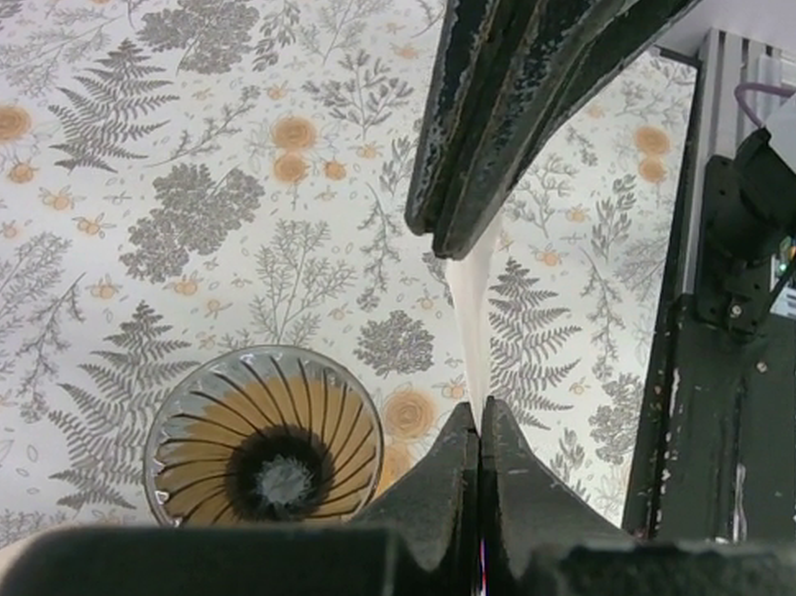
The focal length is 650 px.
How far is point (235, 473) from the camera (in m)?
0.348
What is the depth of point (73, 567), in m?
0.033
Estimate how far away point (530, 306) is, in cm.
55.5
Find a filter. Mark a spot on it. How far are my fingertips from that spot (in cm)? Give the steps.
Where the fingertips would meet: at (480, 418), depth ≈ 14.9 cm
Filter: at (266, 437), depth ≈ 36.2 cm
Forward = object depth - fingertip depth = 36.2 - 14.9 = 21.3 cm
Right of the fingertips ≈ -12.3 cm
Down from the fingertips ≈ 3.9 cm
Total distance = √(forward² + right² + down²) = √(21.3² + (-12.3)² + 3.9²) = 24.9 cm
